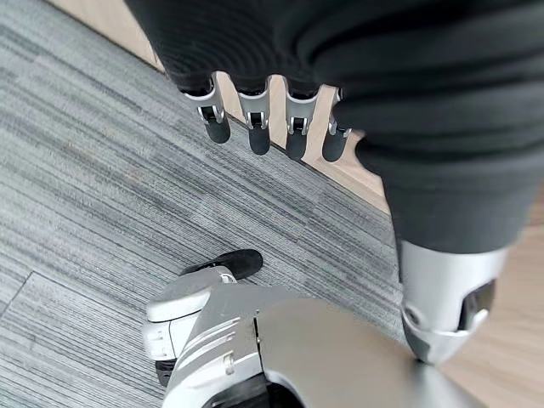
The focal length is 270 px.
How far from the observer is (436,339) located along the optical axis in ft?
0.260

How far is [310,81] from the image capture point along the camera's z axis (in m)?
0.076

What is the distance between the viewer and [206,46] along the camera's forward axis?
0.231 ft

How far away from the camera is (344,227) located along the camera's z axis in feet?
2.343

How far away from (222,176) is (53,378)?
52.5 centimetres

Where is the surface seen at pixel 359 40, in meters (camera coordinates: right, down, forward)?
(0.015, -0.033, 0.050)

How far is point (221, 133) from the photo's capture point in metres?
0.174

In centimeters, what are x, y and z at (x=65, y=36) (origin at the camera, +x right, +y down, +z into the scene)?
(-47.2, -40.7, 59.1)

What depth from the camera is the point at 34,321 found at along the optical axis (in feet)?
1.686

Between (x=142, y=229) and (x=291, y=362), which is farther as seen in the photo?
(x=142, y=229)

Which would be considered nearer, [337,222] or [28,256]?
[28,256]

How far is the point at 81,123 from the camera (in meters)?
0.579

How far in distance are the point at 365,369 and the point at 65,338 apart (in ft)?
2.131

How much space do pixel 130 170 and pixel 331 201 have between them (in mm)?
489

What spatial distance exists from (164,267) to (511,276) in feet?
2.297

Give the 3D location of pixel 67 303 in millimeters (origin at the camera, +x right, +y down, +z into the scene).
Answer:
(-417, 167, 532)

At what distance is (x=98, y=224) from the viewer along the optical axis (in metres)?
0.562

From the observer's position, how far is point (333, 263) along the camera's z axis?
27.10 inches

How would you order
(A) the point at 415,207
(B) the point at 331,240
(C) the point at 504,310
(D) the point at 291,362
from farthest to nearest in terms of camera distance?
1. (B) the point at 331,240
2. (C) the point at 504,310
3. (D) the point at 291,362
4. (A) the point at 415,207

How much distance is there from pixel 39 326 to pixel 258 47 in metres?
0.687

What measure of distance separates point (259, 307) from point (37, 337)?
0.610 metres

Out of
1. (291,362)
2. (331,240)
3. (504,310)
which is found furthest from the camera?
(331,240)

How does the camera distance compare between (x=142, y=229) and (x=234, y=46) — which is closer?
(x=234, y=46)
